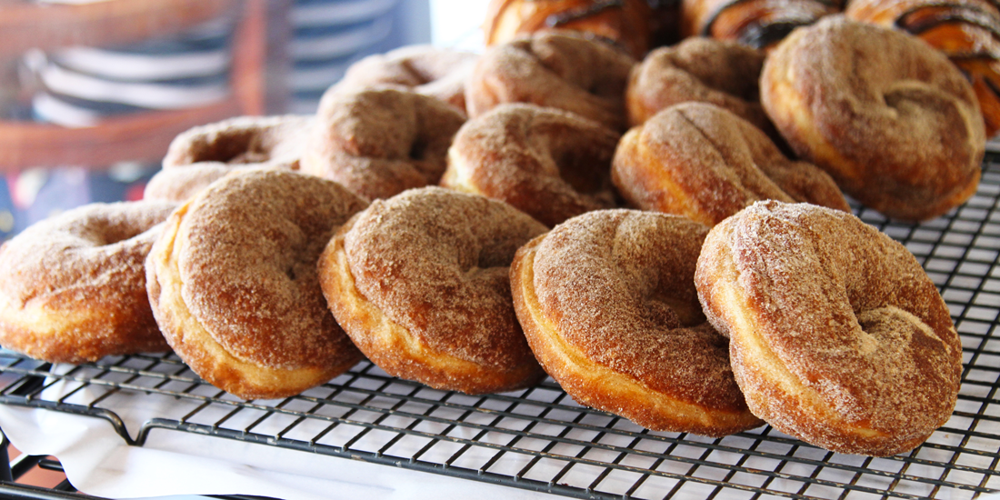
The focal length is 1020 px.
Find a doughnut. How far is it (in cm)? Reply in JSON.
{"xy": [831, 328], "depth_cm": 30.9}
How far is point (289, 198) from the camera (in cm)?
39.0
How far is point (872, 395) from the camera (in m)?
0.30
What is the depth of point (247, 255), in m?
0.36
